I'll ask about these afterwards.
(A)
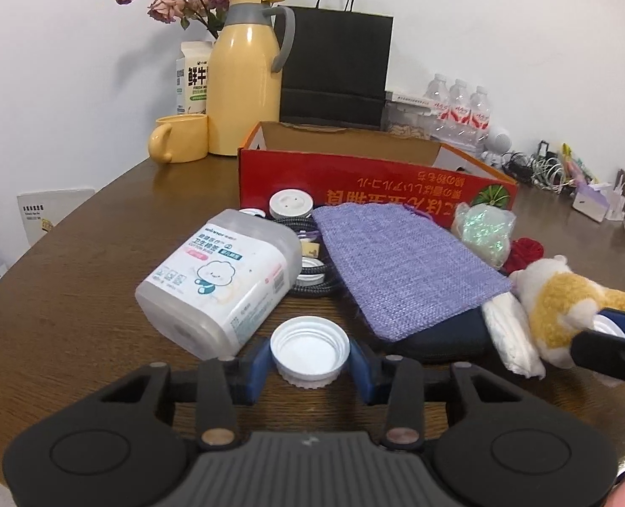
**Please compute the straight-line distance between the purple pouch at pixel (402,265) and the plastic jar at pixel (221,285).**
116 mm.

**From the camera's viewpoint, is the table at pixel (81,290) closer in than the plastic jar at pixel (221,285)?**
No.

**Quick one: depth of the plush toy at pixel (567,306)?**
143 mm.

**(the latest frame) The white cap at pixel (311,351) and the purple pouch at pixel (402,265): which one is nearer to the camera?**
The white cap.

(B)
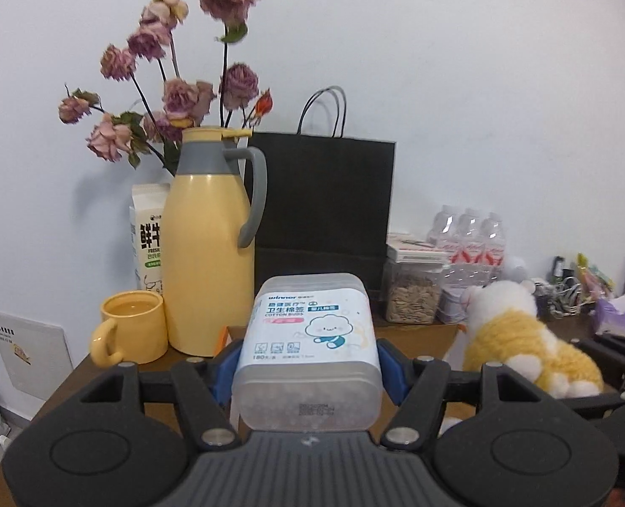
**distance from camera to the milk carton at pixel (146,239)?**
456 mm.

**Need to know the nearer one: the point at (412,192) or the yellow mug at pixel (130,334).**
The yellow mug at pixel (130,334).

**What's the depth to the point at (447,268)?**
535 mm.

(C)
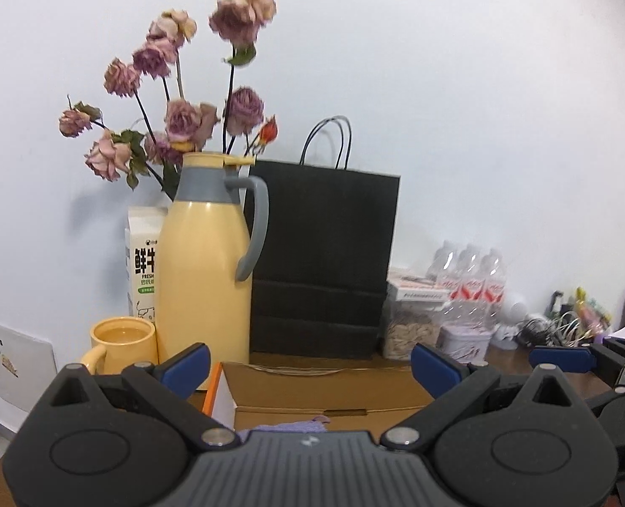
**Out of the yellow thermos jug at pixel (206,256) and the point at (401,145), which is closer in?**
The yellow thermos jug at pixel (206,256).

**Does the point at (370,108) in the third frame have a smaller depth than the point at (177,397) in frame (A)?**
No.

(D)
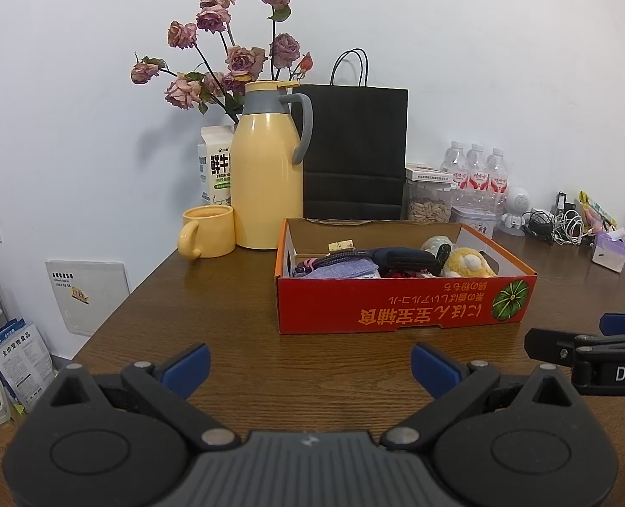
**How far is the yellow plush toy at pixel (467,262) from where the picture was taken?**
361 mm.

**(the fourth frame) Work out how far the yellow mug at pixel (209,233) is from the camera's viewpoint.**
532 mm.

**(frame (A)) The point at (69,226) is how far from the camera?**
285 mm.

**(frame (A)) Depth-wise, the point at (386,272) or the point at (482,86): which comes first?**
The point at (386,272).

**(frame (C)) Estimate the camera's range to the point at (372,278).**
529 mm.

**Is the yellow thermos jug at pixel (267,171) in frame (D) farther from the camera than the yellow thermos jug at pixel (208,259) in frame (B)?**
Yes.

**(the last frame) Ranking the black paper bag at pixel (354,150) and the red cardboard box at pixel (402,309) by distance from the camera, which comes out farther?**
The black paper bag.

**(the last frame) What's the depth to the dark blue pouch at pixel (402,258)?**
395 mm.

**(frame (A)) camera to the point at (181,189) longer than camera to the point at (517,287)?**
Yes.

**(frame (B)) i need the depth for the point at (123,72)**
388 mm.

